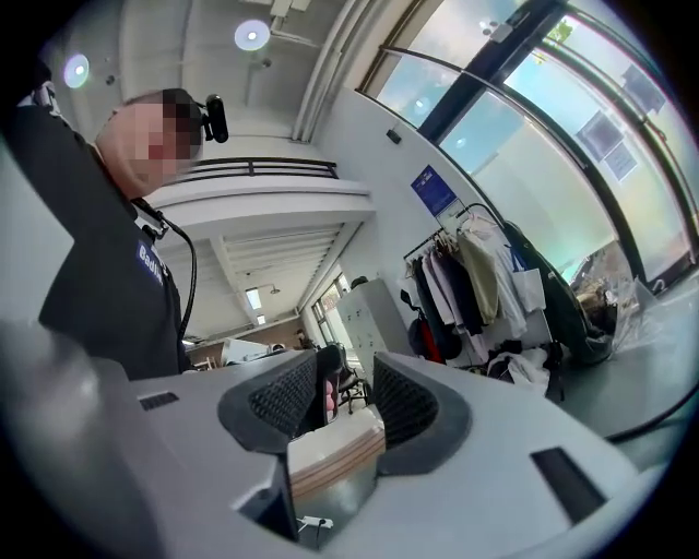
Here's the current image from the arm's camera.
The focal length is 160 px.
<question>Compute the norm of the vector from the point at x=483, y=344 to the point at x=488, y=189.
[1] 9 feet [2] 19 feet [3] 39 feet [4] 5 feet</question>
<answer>[4] 5 feet</answer>
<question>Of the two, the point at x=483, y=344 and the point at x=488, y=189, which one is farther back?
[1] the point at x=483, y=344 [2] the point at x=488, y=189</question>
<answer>[2] the point at x=488, y=189</answer>
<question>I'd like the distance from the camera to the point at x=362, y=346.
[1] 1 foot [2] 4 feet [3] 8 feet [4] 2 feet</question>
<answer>[3] 8 feet</answer>
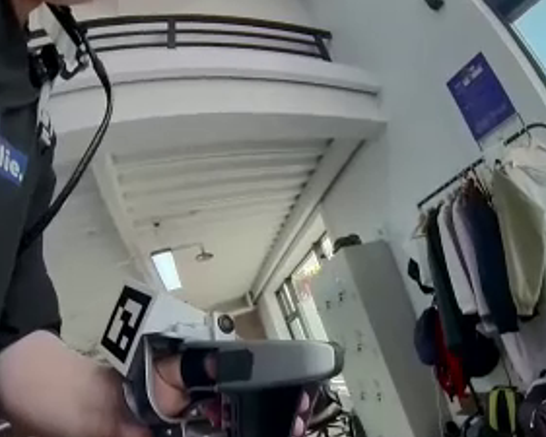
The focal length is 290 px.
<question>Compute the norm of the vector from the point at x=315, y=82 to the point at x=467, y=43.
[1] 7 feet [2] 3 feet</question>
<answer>[2] 3 feet</answer>
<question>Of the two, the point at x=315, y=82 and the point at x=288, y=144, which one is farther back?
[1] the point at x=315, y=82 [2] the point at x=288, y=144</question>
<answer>[2] the point at x=288, y=144</answer>
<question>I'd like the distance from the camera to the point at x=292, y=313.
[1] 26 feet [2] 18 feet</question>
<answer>[2] 18 feet</answer>
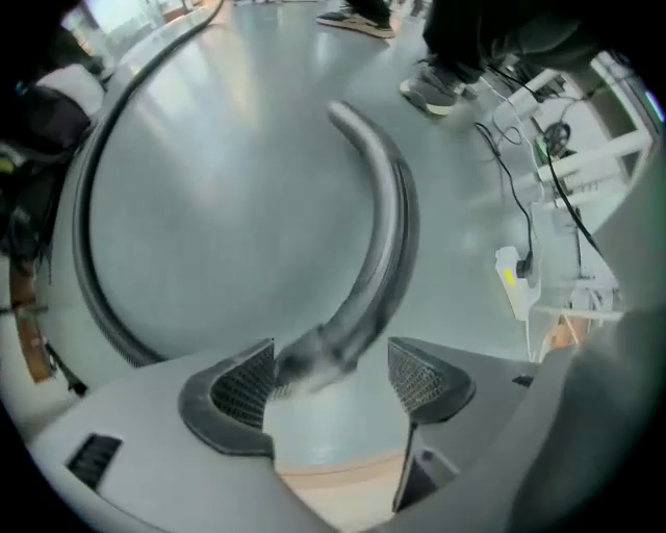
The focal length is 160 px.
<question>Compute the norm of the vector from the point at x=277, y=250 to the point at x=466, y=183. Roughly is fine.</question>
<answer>1 foot</answer>
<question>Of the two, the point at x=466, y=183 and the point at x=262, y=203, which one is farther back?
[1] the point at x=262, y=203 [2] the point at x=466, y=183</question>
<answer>[2] the point at x=466, y=183</answer>
